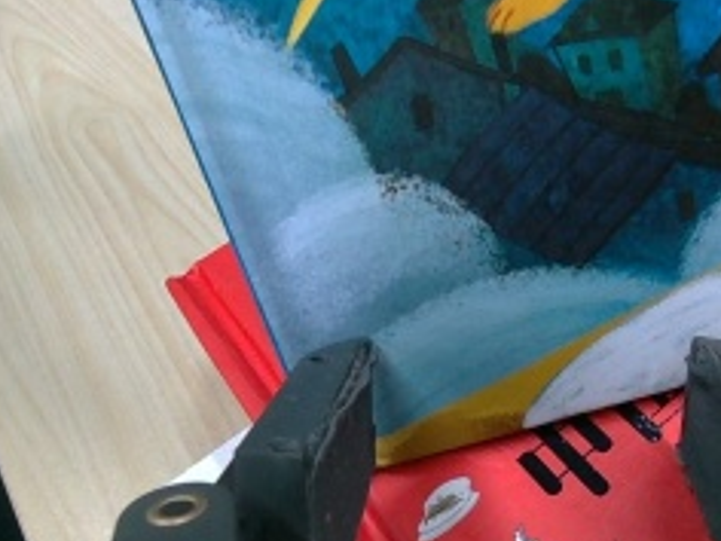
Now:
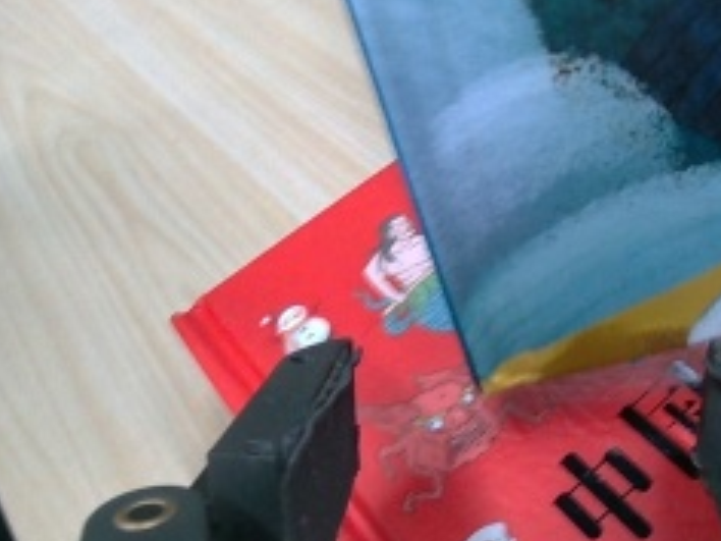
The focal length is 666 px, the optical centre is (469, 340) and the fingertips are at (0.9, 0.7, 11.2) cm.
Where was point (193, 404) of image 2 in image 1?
[186, 369]
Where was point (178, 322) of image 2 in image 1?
[173, 286]
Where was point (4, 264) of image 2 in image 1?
[12, 234]
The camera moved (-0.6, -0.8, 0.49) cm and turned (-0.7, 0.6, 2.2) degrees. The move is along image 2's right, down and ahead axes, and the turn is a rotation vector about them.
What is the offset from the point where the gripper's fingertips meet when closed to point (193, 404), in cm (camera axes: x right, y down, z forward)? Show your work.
Same point in image 1: (186, 369)
Lens distortion: small
Without the rotation = (186, 369) rotated by (0.7, -0.6, -2.2) degrees = (179, 372)
Parallax in y = 372 - 404 = -32 px
Pixels from centre = 372 - 340 = 32 px
Depth = (focal length · move down - pixels from centre · move ahead) / parallax = (666 · (-0.8) - 32 · 0.49) / (-32) = (-532.8 - 15.68) / (-32) = -548.48 / (-32) = 17.1 cm
Right of the camera = (x - centre x) · depth / focal length = (193 - 469) · 17.1 / 666 = -7.1 cm
Down from the camera = (y - centre y) · depth / focal length = (404 - 340) · 17.1 / 666 = 1.6 cm
Offset = (right, down, depth) - fingertips = (-7.1, 1.6, 17.1) - (0.9, 0.7, 11.2) = (-8.0, 0.9, 5.9) cm
Between the fingers? no
